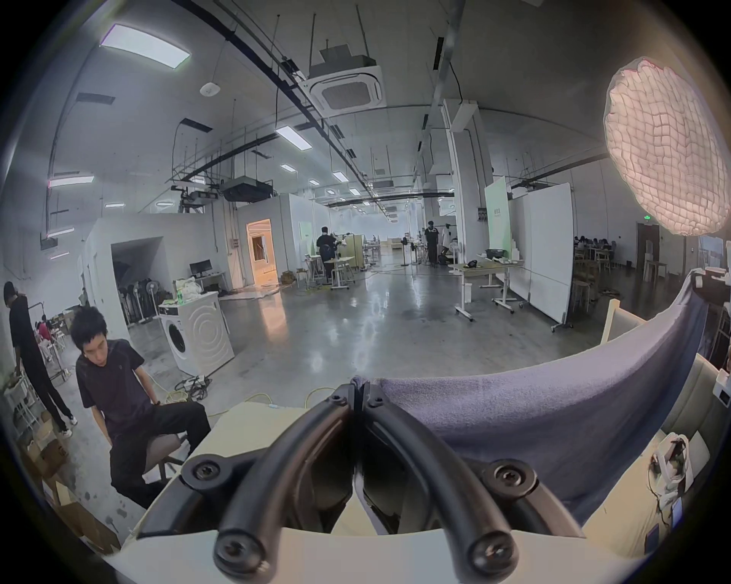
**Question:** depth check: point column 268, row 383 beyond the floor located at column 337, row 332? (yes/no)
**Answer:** No

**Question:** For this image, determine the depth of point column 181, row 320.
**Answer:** 160.4 centimetres

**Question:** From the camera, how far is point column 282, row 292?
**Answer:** 569.9 centimetres

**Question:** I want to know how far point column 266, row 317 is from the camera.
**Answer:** 385.4 centimetres

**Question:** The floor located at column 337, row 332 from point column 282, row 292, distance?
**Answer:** 338.3 centimetres

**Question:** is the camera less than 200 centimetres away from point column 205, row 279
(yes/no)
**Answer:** No

